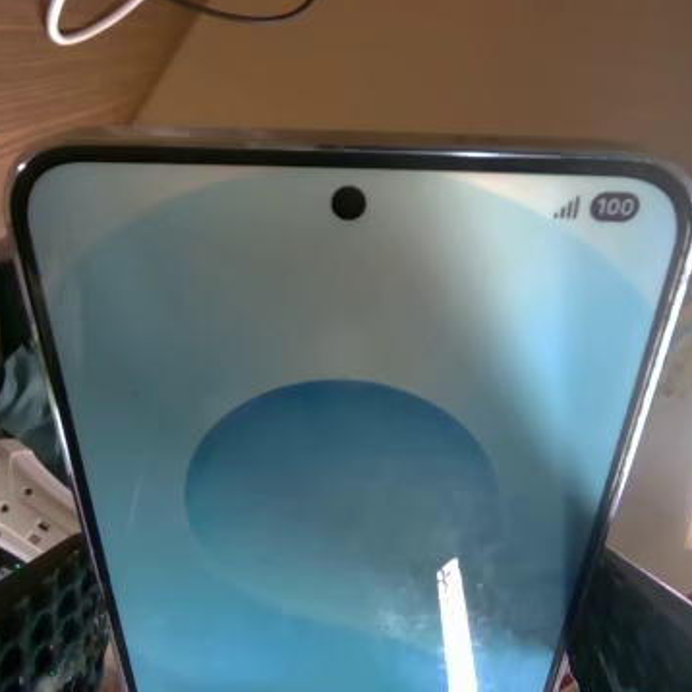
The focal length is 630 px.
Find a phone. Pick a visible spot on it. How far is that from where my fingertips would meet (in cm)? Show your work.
Where the fingertips would meet: pixel (338, 567), depth ≈ 9.5 cm
Phone: pixel (354, 321), depth ≈ 7.3 cm
Ahead = object depth − fingertip depth = 7.3 − 9.5 = -2.2 cm
Right of the fingertips ≈ 0.2 cm
Down from the fingertips ≈ -3.7 cm
Straight-line distance = √(ahead² + right² + down²) = √((-2.2)² + 0.2² + (-3.7)²) = 4.3 cm
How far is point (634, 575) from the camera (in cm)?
8.0
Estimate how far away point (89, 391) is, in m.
0.078
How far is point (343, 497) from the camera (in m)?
0.085
